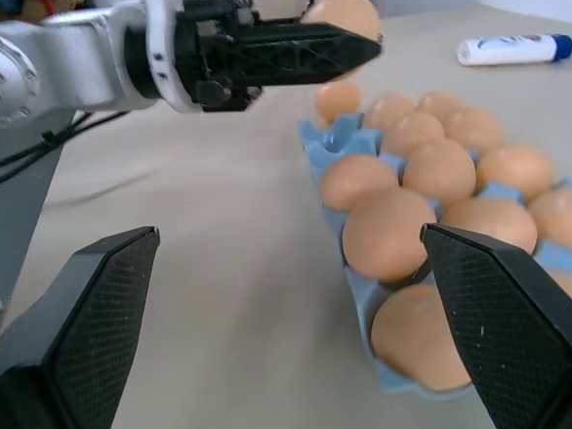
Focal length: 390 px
How far back from the lens is the egg @ column 342, row 13, in centimeters?
Answer:
21.3
the carton @ column 355, row 290 further than 7 centimetres from cam
Reply YES or NO.
Answer:
YES.
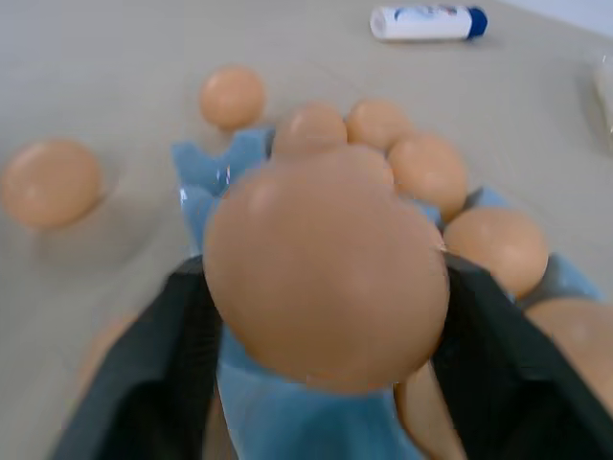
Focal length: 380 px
How far back from the lens is the egg @ column 326, row 268, in centimeters?
Answer:
6.5
pixel column 361, row 134 further than 10 centimetres from cam
Reply YES or NO.
Answer:
YES.
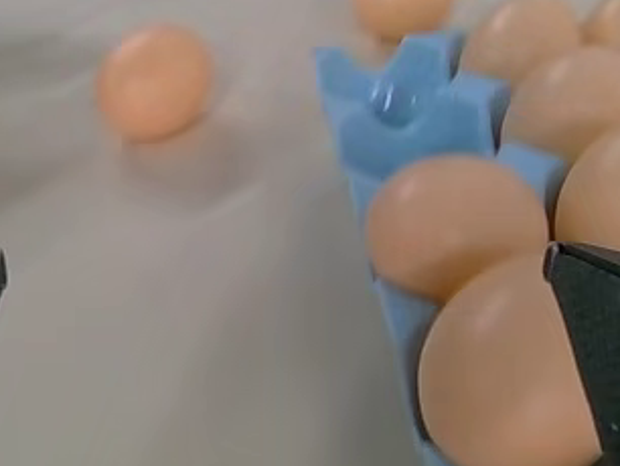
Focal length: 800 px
How far back from the lens is the carton @ column 406, row 120, in centimeters?
Answer:
28.8
pixel column 284, row 140 further than 20 centimetres from cam
Reply YES or NO.
Answer:
YES.
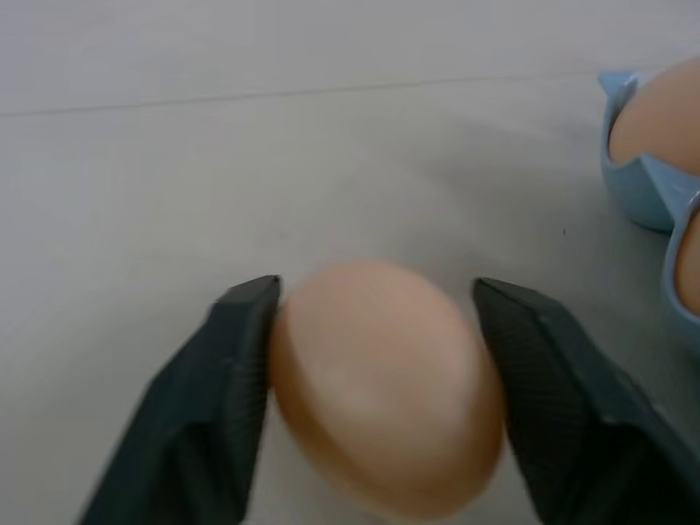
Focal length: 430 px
How far back from the lens is the light-brown loose egg @ column 383, row 383, in centimeters?
Answer:
7.0
pixel column 401, row 441 further than 3.7 centimetres from cam
Reply YES or NO.
Answer:
YES.
